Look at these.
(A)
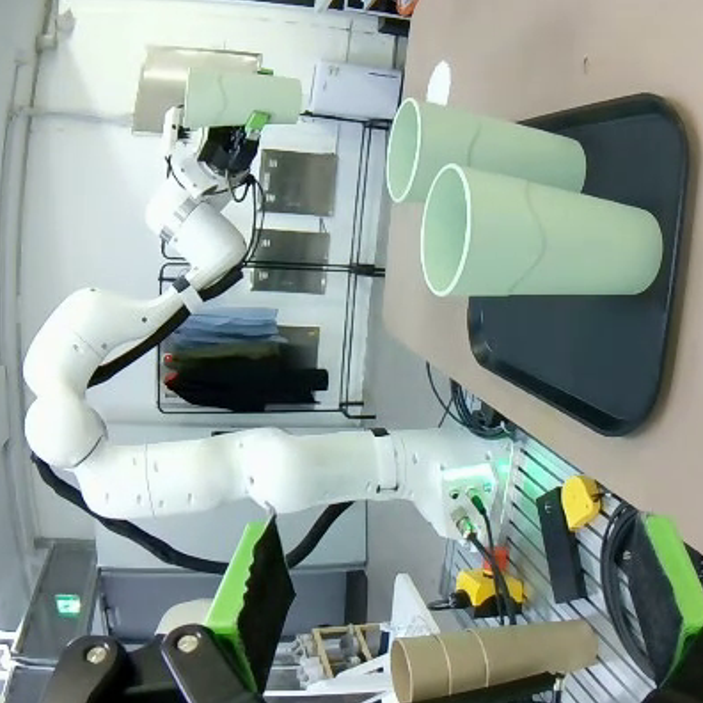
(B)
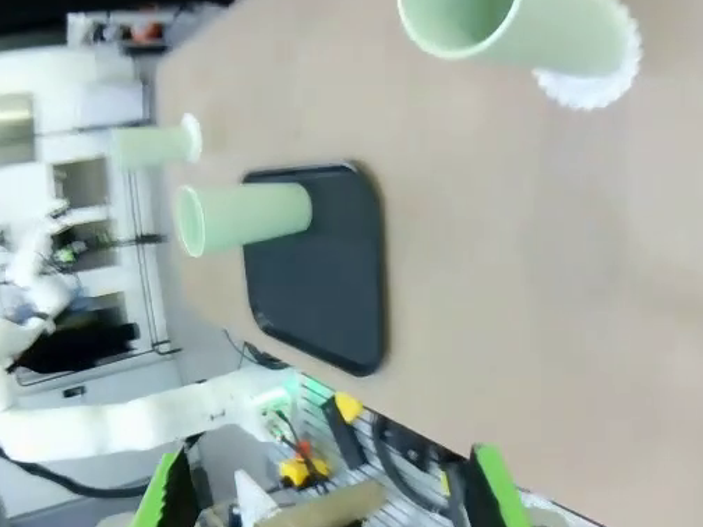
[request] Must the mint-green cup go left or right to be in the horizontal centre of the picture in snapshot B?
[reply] right
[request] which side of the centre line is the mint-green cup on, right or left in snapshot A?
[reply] right
